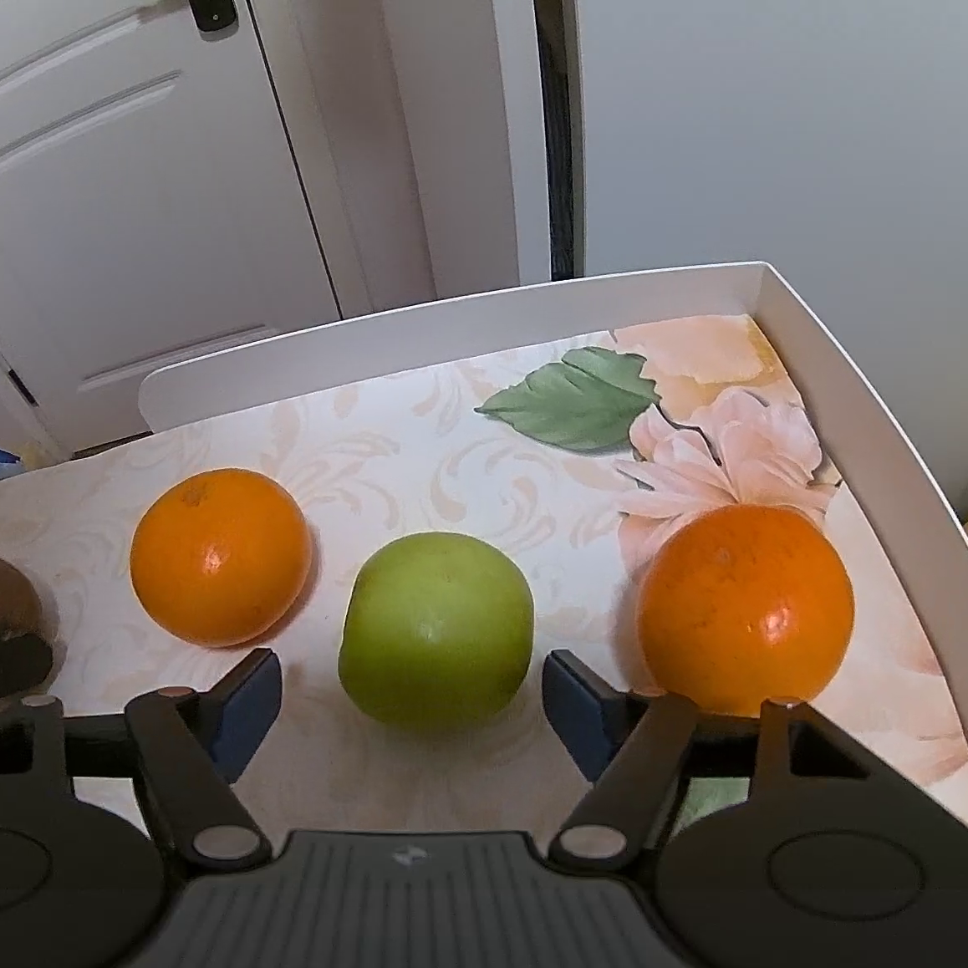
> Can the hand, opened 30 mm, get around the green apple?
No.
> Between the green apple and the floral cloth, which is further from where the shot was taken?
floral cloth
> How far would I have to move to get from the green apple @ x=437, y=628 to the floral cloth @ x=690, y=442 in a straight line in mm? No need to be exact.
135
